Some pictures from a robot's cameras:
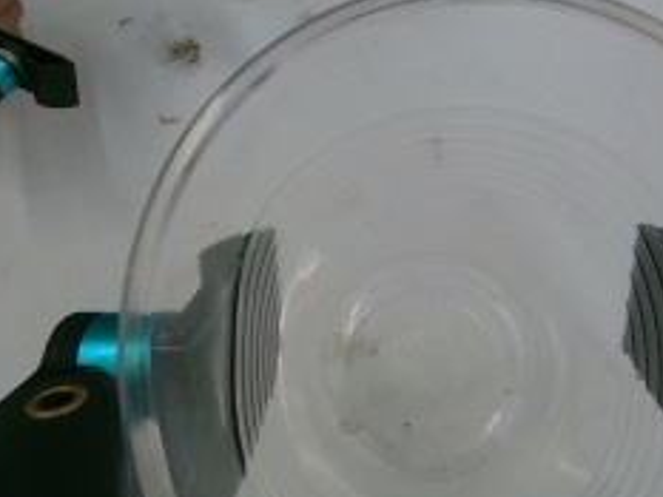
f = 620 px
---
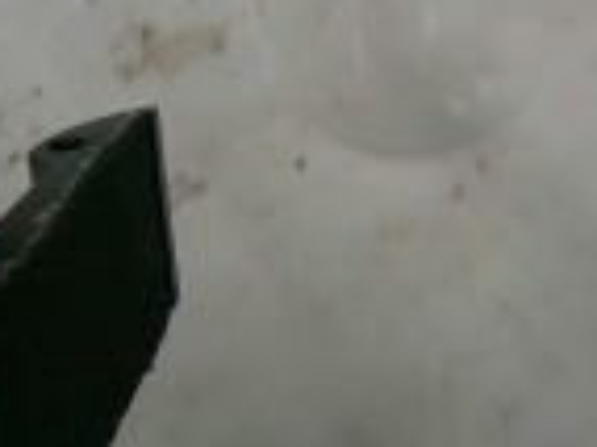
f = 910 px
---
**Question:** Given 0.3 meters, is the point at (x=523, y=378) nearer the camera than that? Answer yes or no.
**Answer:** Yes

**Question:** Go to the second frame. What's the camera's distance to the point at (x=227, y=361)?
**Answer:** Around 0.142 meters

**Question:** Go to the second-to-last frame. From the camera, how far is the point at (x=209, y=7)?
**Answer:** Around 0.382 meters

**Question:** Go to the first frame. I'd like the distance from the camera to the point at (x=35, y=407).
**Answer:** Around 0.070 meters

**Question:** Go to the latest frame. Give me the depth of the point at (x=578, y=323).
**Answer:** Around 0.136 meters

